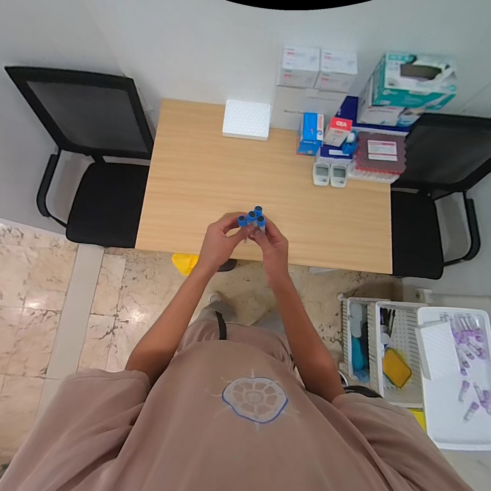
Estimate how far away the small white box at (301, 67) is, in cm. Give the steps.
Edges: (280, 67), (319, 67)
Actual size: about 11.4 cm
Apparent size = 319 - 280 = 39 px
Focal length: about 210 px
Depth = focal length * actual size / apparent size = 210 * 11.4 / 39 = 61.4 cm
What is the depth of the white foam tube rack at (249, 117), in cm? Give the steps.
Edges: (223, 117), (270, 122)
Actual size: about 17.5 cm
Apparent size = sqrt((270 - 223)^2 + (122 - 117)^2) = 47 px
Depth = focal length * actual size / apparent size = 210 * 17.5 / 47 = 78.2 cm
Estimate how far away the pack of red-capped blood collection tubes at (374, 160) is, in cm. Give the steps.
Edges: (351, 160), (405, 167)
Actual size: about 18.9 cm
Apparent size = sqrt((405 - 351)^2 + (167 - 160)^2) = 54 px
Depth = focal length * actual size / apparent size = 210 * 18.9 / 54 = 73.5 cm
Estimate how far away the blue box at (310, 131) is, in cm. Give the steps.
Edges: (313, 112), (308, 155)
Actual size: about 15.2 cm
Apparent size = sqrt((313 - 308)^2 + (155 - 112)^2) = 43 px
Depth = focal length * actual size / apparent size = 210 * 15.2 / 43 = 74.2 cm
